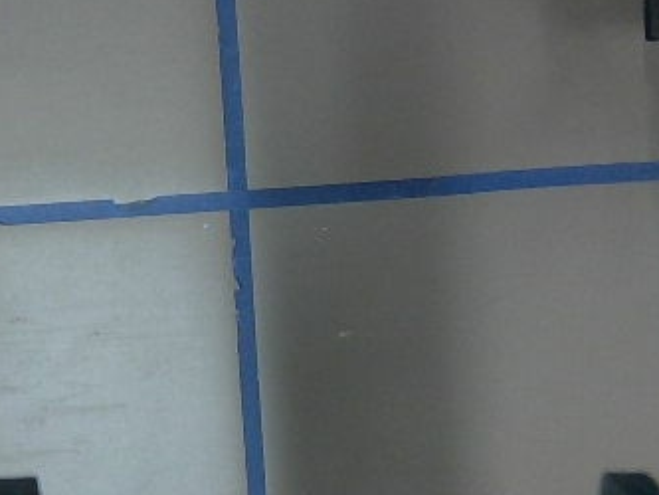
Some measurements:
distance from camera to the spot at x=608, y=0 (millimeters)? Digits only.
473
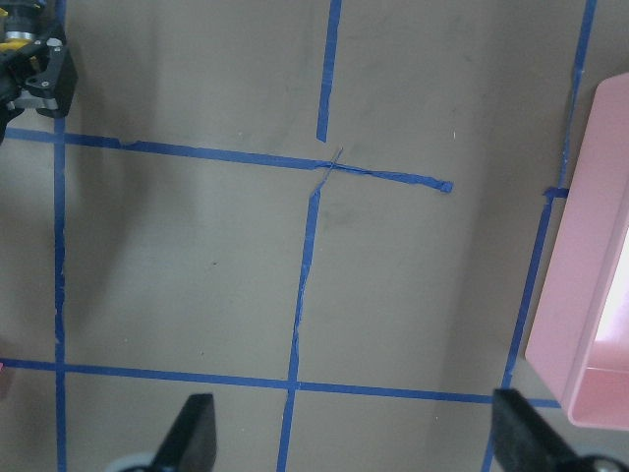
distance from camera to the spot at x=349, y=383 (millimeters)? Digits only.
496
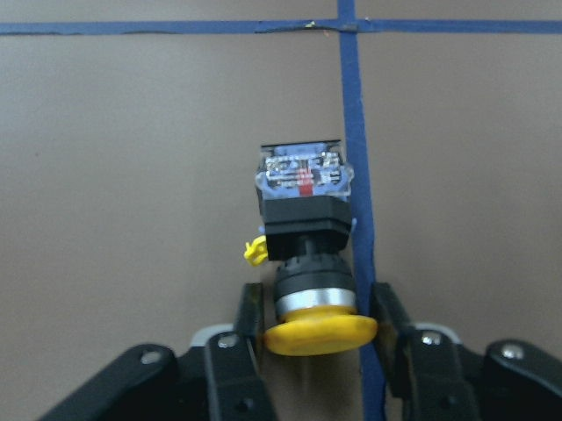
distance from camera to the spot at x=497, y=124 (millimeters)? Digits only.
199
